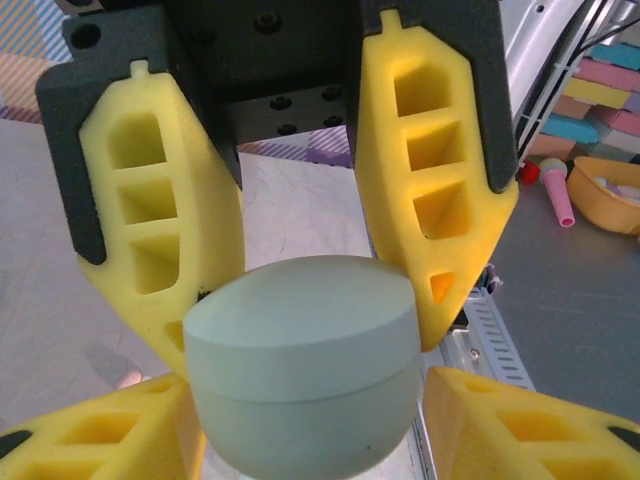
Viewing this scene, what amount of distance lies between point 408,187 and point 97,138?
0.059 meters

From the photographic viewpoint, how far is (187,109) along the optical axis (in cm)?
7.8

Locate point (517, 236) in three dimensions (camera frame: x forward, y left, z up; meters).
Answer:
(0.606, -0.315, 0.007)

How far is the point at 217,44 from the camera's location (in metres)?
0.093

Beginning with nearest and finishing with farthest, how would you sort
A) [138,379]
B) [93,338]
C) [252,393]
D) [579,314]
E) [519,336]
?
[252,393] < [138,379] < [93,338] < [519,336] < [579,314]

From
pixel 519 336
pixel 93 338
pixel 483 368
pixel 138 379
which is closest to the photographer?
pixel 138 379

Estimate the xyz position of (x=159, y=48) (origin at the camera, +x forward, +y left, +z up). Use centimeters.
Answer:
(7.2, 2.9, 3.6)

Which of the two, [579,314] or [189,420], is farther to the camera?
[579,314]

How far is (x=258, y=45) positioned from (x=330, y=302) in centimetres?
6.7

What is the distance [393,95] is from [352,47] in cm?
2.2

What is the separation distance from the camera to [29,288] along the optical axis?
37.9cm

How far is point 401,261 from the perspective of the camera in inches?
3.10

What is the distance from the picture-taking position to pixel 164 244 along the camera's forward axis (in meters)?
0.076

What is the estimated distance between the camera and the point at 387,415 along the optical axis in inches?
2.52

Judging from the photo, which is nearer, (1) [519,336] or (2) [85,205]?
(2) [85,205]

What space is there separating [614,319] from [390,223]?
0.559m

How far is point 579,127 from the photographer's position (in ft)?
2.397

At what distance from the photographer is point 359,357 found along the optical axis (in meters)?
0.060

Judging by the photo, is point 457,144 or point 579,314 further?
point 579,314

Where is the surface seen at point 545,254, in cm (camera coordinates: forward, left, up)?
(57.8, -34.3, -2.0)

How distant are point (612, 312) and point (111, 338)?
1.924ft

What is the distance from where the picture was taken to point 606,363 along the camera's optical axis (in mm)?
433

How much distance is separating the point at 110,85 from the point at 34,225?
468 mm
